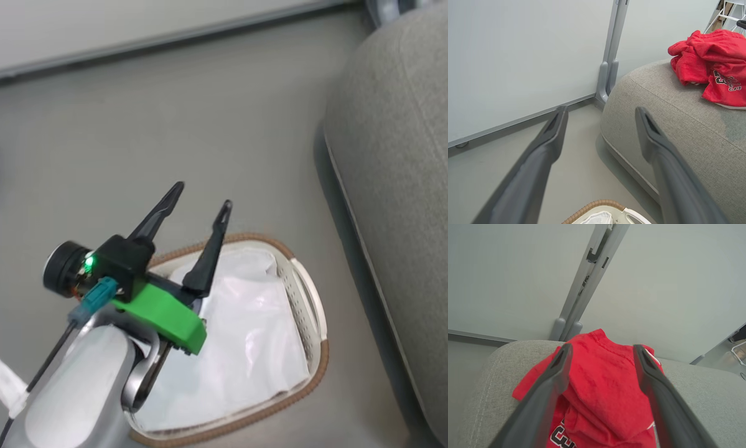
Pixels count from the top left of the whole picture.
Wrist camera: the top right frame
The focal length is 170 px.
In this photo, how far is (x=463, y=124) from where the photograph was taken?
47.9 cm

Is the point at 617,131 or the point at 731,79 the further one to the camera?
the point at 617,131

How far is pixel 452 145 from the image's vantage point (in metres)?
0.494

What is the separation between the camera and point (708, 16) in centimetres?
112.1

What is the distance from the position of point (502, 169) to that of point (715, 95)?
613mm

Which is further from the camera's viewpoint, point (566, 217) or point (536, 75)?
point (536, 75)

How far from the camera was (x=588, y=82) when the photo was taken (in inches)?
28.89

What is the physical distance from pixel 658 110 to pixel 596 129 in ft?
1.253

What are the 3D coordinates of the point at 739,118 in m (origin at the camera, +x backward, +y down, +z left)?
(-0.326, 0.014, -0.285)

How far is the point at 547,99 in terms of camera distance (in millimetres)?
637

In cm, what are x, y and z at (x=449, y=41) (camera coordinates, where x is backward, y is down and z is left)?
(-35.0, -15.6, 32.8)

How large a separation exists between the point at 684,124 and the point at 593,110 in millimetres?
513

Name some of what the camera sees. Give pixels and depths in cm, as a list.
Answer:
- grey upright post [613, 35]: 67.7 cm

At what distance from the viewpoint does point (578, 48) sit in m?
0.596

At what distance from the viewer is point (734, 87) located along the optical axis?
0.350 meters

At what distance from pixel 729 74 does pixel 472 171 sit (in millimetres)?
726

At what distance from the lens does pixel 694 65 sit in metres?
0.361
